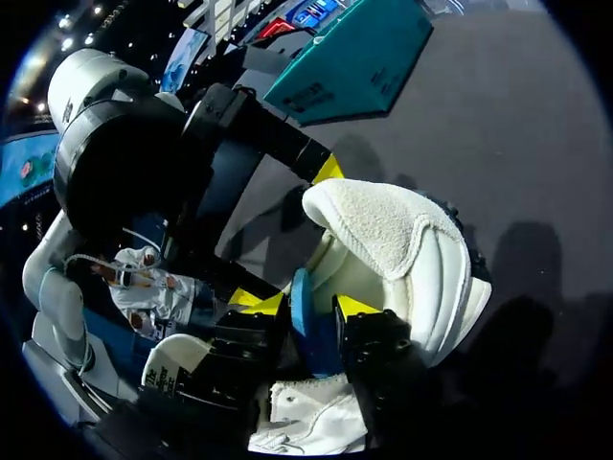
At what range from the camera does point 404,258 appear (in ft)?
0.23

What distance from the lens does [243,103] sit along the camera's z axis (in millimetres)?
86

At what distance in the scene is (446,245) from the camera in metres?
0.07

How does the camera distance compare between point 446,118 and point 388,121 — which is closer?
point 446,118

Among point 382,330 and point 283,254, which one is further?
point 283,254

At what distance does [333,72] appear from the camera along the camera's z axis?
0.739ft

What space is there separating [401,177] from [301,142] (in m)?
0.14

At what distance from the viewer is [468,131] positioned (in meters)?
0.14

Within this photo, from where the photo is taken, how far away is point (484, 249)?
0.10 m

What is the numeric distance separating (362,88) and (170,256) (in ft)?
0.98

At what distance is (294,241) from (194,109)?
255 mm

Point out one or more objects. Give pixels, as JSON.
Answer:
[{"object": "insole", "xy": [306, 346]}]

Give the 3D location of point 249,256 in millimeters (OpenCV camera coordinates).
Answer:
(-143, 81, 452)

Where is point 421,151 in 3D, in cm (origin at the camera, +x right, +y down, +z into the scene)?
(11.8, -7.4, 18.5)

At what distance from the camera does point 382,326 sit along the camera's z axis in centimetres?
7.4

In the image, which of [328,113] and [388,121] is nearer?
[388,121]

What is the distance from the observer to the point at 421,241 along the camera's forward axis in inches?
2.74

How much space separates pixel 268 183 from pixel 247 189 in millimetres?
243
